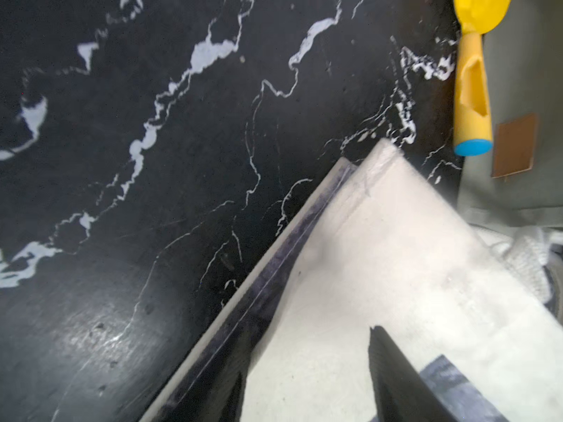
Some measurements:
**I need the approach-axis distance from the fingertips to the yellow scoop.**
132 millimetres

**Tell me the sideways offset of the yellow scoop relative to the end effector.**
Right: 124 millimetres

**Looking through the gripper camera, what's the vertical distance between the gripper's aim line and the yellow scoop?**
Up: 70 millimetres

